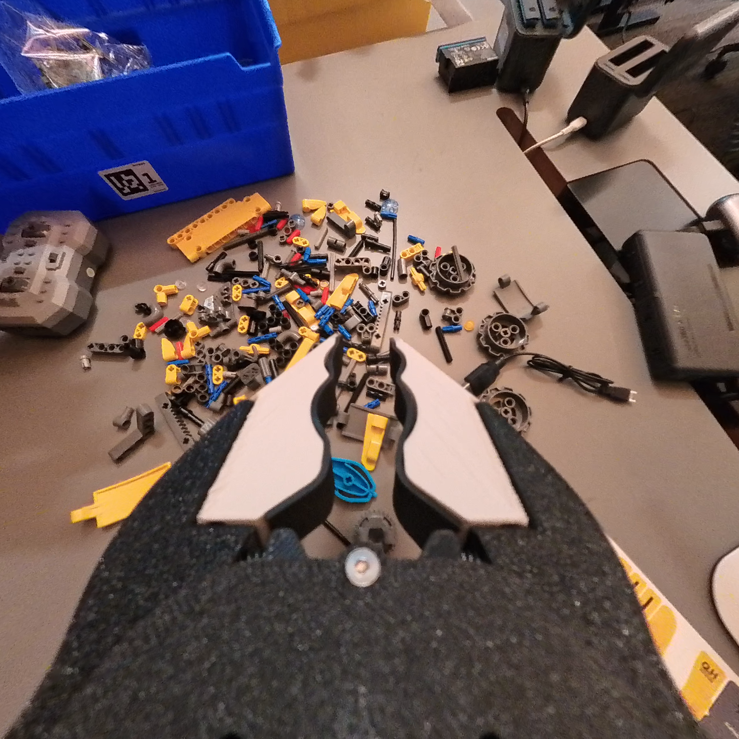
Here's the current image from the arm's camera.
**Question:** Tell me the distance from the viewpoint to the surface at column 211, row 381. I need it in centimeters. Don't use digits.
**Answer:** twenty-four centimetres

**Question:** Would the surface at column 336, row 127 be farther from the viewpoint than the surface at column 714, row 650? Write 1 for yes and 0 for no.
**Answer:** 1

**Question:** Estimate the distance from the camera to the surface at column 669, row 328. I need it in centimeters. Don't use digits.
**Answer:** twenty-three centimetres

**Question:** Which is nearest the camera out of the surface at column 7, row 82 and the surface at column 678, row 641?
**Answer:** the surface at column 678, row 641

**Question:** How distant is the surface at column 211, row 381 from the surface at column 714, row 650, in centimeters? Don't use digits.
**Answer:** thirty-seven centimetres

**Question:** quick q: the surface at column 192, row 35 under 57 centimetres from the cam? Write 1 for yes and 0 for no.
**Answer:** 1

